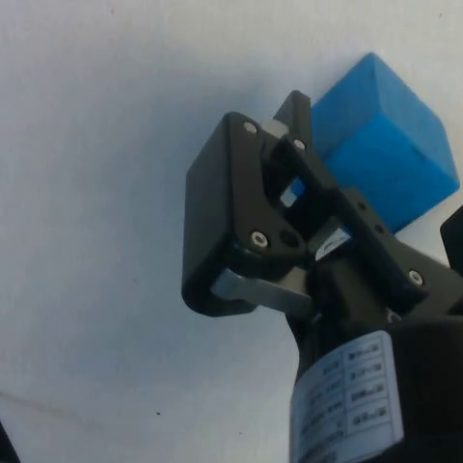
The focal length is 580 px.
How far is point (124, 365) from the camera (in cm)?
39.8
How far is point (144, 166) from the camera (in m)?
0.29
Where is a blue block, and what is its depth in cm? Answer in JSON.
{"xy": [380, 139], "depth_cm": 21.6}
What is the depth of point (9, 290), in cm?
34.9
